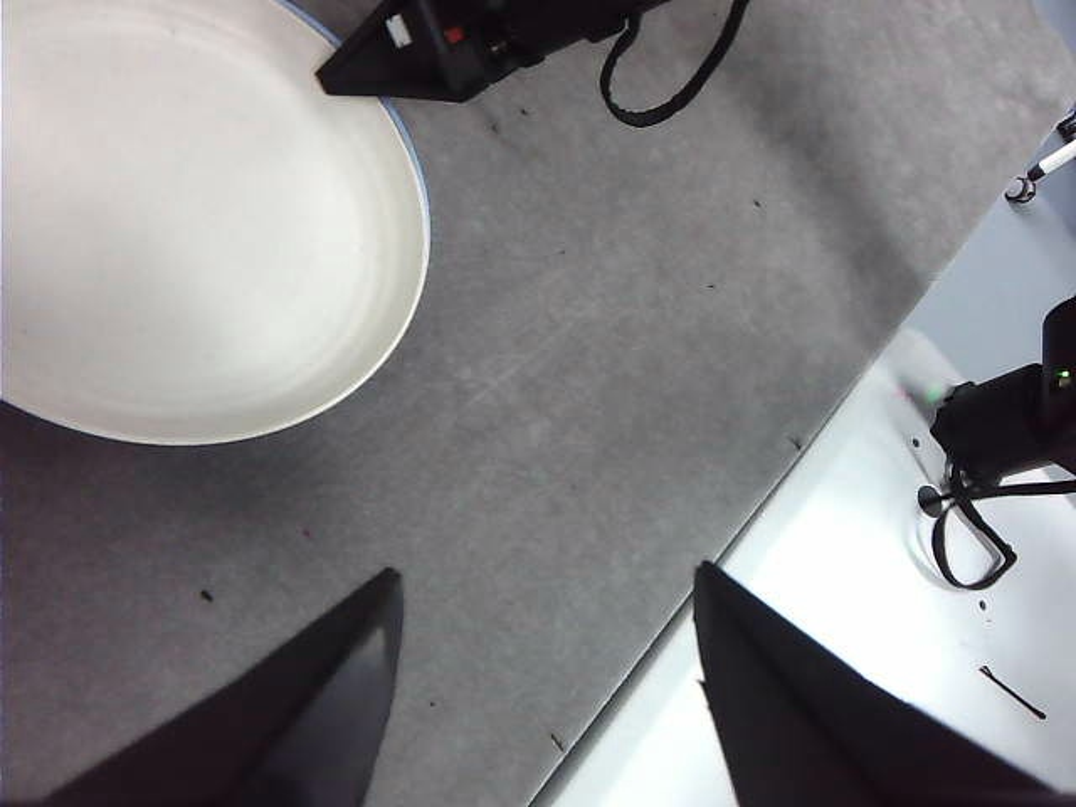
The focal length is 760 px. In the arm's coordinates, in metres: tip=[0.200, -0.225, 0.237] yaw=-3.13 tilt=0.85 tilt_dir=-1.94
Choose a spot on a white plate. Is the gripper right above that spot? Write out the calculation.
White plate: pixel (187, 221)
Spot straight below the gripper: (347, 682)
Gap right in the picture ≈ -0.086 m
Gap up in the picture ≈ 0.172 m
Picture right, in the arm's axes = (cos(yaw), sin(yaw)) = (cos(-3.13), sin(-3.13)) = (-1.000, -0.012)
Picture up, in the arm's axes = (-sin(yaw), cos(yaw)) = (0.012, -1.000)
Move = gap right · picture right + gap up · picture up = -0.086 · (-1.000, -0.012) + 0.172 · (0.012, -1.000) = (0.088, -0.171) m
Target = tip + move = (0.200, -0.225) + (0.088, -0.171) = (0.288, -0.396) m
Distance to move = √(0.088² + (-0.171)²) = 0.192 m
Lined up (within 0.02 m)? 0.192 ≥ 0.02, so no
